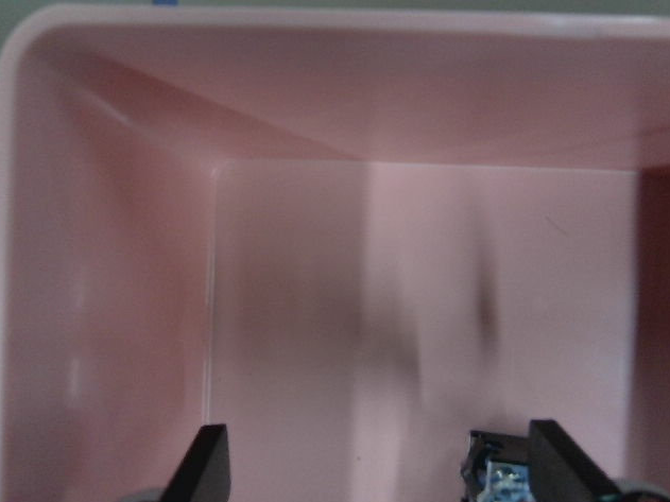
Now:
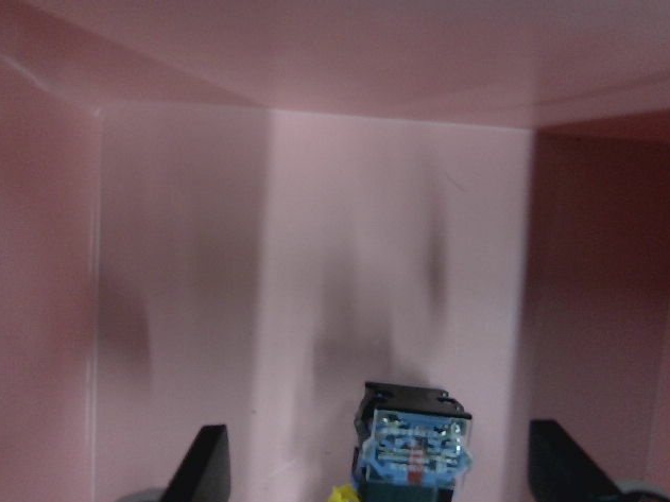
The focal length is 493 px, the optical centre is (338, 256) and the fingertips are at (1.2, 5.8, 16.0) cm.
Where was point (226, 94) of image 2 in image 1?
[328, 151]
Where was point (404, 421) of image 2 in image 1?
[519, 475]
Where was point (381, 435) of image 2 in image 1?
[496, 489]
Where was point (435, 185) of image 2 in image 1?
[537, 230]
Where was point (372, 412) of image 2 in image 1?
[483, 463]
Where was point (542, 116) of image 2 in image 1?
[645, 156]
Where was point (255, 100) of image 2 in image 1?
[354, 154]
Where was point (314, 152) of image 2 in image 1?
[412, 201]
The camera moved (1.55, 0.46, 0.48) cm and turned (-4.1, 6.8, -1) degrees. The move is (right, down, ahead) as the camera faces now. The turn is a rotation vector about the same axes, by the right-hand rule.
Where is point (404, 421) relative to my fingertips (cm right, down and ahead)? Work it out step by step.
In image 1: (519, 475)
Lens distortion: small
With the camera's turn undone = (519, 475) rotated by (4.1, -6.8, 1) degrees = (448, 430)
Disparity in x = 448 - 404 = 44 px
Pixels from centre = 448 - 338 = 110 px
Depth = (focal length · move right - pixels from centre · move ahead) / disparity = (493 · 1.55 - 110 · 0.48) / 44 = (764.15 - 52.8) / 44 = 711.35 / 44 = 16.2 cm
Right of the camera = (x - centre x) · depth / focal length = (404 - 338) · 16.2 / 493 = 2.2 cm
Down from the camera = (y - centre y) · depth / focal length = (421 - 256) · 16.2 / 493 = 5.4 cm
From the fingertips = (right, down, depth) - fingertips = (2.2, 5.4, 16.2) - (1.2, 5.8, 16.0) = (1.0, -0.4, 0.2) cm
Between the fingers? yes
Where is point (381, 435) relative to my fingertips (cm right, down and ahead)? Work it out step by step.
In image 1: (496, 489)
Lens distortion: small
With the camera's turn undone = (496, 489) rotated by (4.1, -6.8, 1) degrees = (426, 443)
Disparity in x = 426 - 381 = 45 px
Pixels from centre = 426 - 338 = 88 px
Depth = (focal length · move right - pixels from centre · move ahead) / disparity = (493 · 1.55 - 88 · 0.48) / 45 = (764.15 - 42.24) / 45 = 721.91 / 45 = 16.0 cm
Right of the camera = (x - centre x) · depth / focal length = (381 - 338) · 16.0 / 493 = 1.4 cm
Down from the camera = (y - centre y) · depth / focal length = (435 - 256) · 16.0 / 493 = 5.8 cm
From the fingertips = (right, down, depth) - fingertips = (1.4, 5.8, 16.0) - (1.2, 5.8, 16.0) = (0.2, 0.0, 0.0) cm
Between the fingers? yes
